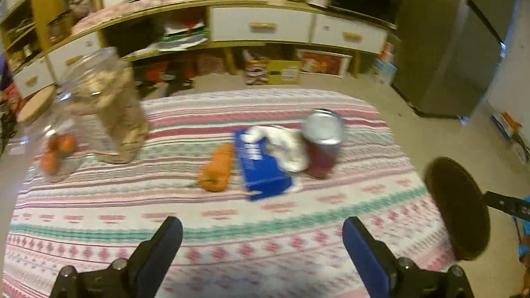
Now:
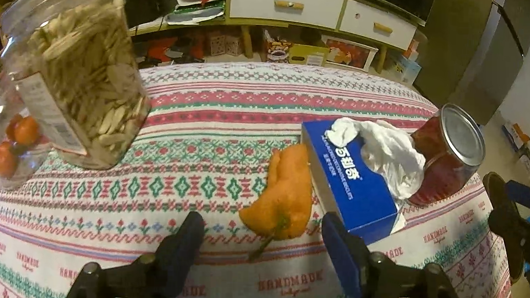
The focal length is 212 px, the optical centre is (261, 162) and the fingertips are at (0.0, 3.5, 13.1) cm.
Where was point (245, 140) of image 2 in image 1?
[204, 143]
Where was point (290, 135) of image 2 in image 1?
[231, 139]
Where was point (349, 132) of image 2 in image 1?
[255, 134]
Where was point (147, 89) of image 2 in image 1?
[148, 116]
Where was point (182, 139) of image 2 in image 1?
[168, 145]
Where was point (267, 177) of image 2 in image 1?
[213, 162]
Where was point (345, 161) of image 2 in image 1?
[254, 150]
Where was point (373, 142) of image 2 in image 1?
[270, 139]
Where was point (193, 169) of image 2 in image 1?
[174, 160]
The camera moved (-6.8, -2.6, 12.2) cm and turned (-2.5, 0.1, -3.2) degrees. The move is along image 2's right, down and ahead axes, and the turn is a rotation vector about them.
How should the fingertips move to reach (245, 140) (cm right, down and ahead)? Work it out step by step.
In image 1: (204, 143)
Lens distortion: too large to triangulate
Depth by eye ≈ 16.5 cm
Right of the camera = (x - centre x) · depth / focal length = (245 - 261) · 16.5 / 212 = -1.2 cm
Down from the camera = (y - centre y) · depth / focal length = (140 - 162) · 16.5 / 212 = -1.7 cm
From the fingertips = (right, down, depth) - fingertips = (-1.2, -1.7, 16.5) - (0.0, 3.5, 13.1) = (-1.2, -5.2, 3.4) cm
Between the fingers? no
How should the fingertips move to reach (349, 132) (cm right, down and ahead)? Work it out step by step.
In image 1: (255, 134)
Lens distortion: small
Corrected for the turn = (255, 134) rotated by (2.5, -0.1, 3.2) degrees = (256, 124)
Shift in x = 256 - 349 = -93 px
Pixels from centre = 256 - 261 = -5 px
Depth = (focal length · move right - pixels from centre · move ahead) / shift = (212 · (-6.8) - (-5) · 12.2) / (-93) = (-1441.6 - (-61)) / (-93) = -1380.6 / (-93) = 14.8 cm
Right of the camera ≈ 6.5 cm
Down from the camera ≈ -2.3 cm
From the fingertips = (right, down, depth) - fingertips = (6.5, -2.3, 14.8) - (0.0, 3.5, 13.1) = (6.5, -5.8, 1.7) cm
Between the fingers? no
